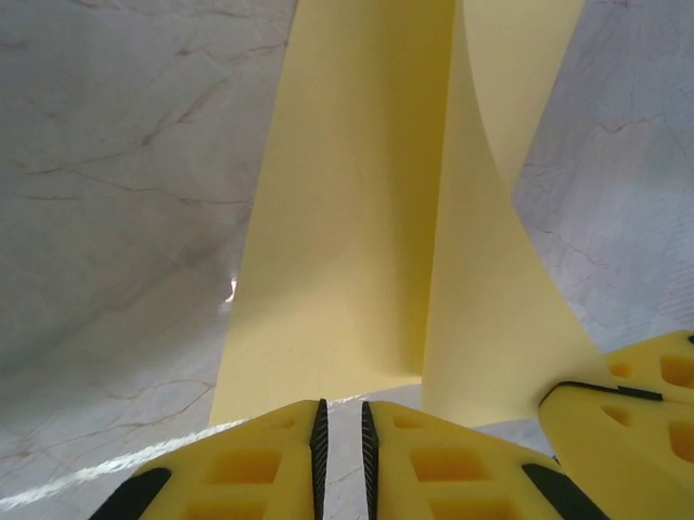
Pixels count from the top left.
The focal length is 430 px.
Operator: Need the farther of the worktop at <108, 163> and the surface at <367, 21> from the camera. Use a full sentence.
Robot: Of the worktop at <108, 163> and the surface at <367, 21>, the more remote from the camera is the surface at <367, 21>.
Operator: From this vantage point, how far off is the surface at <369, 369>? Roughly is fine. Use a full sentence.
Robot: Looking through the camera, the surface at <369, 369> is about 150 millimetres away.
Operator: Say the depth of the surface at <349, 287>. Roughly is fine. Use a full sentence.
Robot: As far as I can tell, the surface at <349, 287> is 129 millimetres from the camera.
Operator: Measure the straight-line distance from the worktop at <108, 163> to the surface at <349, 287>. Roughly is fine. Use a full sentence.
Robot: Measured point to point, the worktop at <108, 163> and the surface at <349, 287> are 73 millimetres apart.
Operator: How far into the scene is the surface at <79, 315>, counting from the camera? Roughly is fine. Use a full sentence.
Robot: From the lens, the surface at <79, 315> is about 86 millimetres away.
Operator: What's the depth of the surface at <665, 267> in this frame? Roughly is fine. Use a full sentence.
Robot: The surface at <665, 267> has a depth from the camera of 322 millimetres.
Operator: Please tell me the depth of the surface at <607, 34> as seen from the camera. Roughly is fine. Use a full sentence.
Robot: Seen from the camera, the surface at <607, 34> lies at a depth of 162 millimetres.
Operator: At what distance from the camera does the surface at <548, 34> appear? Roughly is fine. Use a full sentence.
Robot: From the lens, the surface at <548, 34> is about 142 millimetres away.
